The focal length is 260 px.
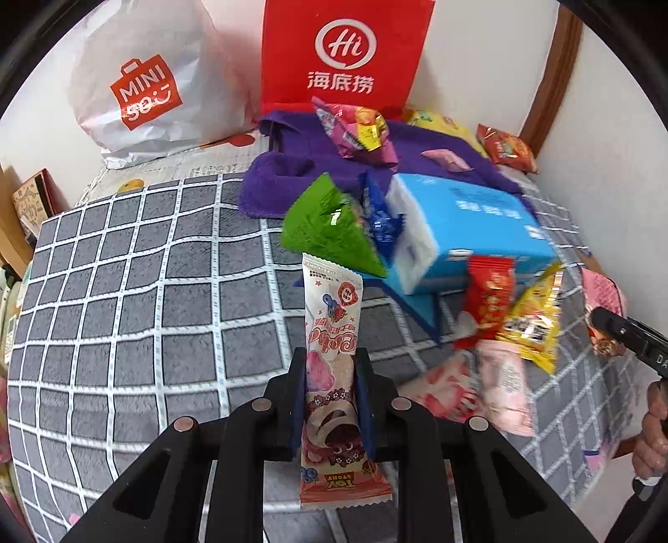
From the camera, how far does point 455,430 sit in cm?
6.5

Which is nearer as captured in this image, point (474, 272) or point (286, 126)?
point (474, 272)

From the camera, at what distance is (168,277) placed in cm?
16.6

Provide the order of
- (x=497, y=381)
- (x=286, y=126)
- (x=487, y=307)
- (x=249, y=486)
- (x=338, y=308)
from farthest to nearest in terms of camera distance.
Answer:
(x=286, y=126) > (x=487, y=307) > (x=497, y=381) > (x=338, y=308) > (x=249, y=486)

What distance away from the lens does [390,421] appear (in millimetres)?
72

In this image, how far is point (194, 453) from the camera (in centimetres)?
5.5

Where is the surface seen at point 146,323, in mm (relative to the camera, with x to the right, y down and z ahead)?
(-127, 23, 145)

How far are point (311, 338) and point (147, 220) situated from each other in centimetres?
20.6

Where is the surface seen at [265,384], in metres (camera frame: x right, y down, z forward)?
(-0.037, 0.054, 0.137)

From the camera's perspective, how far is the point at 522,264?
17.4 centimetres

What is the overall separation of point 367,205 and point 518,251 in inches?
5.00

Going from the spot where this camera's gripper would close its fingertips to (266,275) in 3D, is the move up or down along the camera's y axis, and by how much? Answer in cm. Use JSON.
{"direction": "up", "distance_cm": 4.6}

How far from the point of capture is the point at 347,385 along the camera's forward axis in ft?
0.31

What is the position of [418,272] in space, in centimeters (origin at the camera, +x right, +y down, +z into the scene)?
(6.2, -1.2, 16.9)

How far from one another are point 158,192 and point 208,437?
246mm

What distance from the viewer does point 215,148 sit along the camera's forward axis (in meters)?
0.29

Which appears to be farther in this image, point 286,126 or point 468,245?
point 286,126

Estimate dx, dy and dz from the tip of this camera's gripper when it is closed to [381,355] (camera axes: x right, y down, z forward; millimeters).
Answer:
(33, 7, 27)

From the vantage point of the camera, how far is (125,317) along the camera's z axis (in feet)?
0.47

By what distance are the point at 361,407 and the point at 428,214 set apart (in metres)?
0.13

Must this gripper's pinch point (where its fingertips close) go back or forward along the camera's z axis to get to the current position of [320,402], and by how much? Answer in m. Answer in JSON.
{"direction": "back", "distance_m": 0.038}

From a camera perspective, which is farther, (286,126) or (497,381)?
(286,126)

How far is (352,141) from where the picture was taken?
0.811ft

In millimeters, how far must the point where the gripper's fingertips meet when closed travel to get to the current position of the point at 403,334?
64

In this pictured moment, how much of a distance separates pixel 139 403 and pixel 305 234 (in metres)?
0.16

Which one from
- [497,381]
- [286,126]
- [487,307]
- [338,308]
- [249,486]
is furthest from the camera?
[286,126]

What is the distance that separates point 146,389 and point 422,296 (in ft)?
0.68
